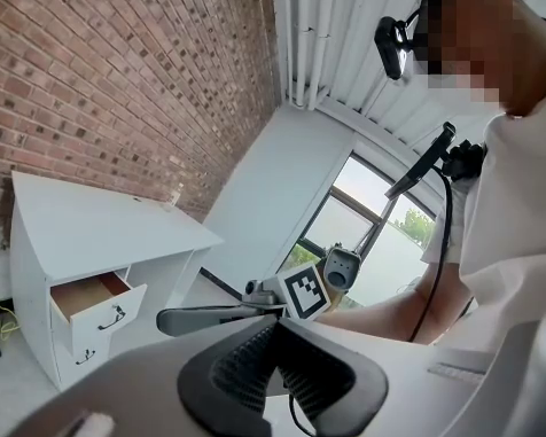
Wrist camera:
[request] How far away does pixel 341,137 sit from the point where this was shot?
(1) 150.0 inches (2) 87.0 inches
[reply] 2
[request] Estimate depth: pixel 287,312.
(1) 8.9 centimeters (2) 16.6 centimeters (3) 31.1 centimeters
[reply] 2
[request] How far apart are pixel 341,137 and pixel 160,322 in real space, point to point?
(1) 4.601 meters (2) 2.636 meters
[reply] 2
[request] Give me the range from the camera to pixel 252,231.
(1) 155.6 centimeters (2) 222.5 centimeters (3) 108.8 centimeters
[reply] 2
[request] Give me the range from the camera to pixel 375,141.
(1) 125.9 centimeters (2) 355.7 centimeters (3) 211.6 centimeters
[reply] 3
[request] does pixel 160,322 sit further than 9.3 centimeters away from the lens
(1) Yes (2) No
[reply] 1
